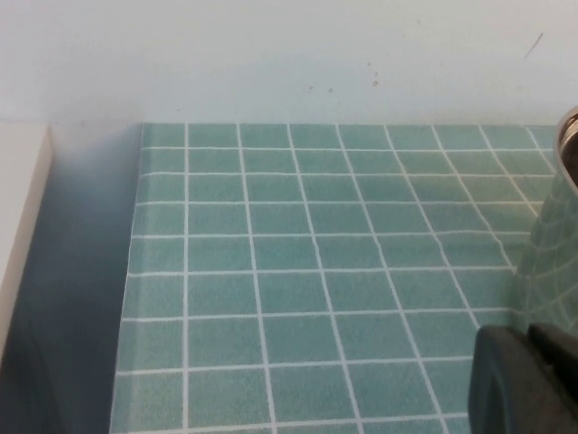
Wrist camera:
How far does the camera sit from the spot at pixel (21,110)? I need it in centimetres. approx. 61.6 centimetres
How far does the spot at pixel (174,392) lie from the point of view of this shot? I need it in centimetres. approx. 38.1 centimetres
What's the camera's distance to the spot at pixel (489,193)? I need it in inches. approx. 23.4 inches
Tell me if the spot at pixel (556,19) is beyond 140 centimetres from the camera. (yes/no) no
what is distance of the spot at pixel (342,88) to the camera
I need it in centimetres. approx. 64.8 centimetres
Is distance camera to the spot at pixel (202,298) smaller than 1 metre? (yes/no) yes
